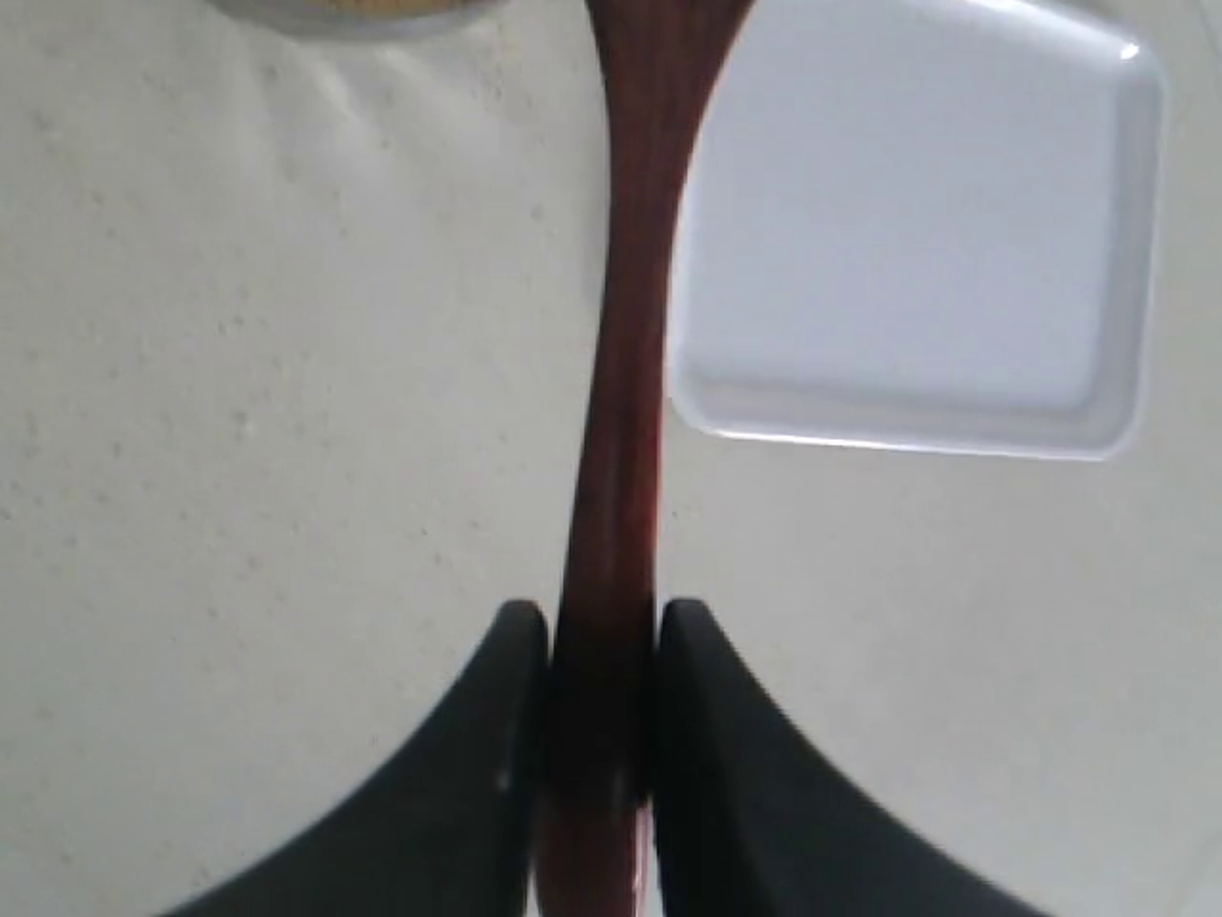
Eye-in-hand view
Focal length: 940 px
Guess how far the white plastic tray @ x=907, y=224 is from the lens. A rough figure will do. The image puts the white plastic tray @ x=907, y=224 at a depth of 385 mm.
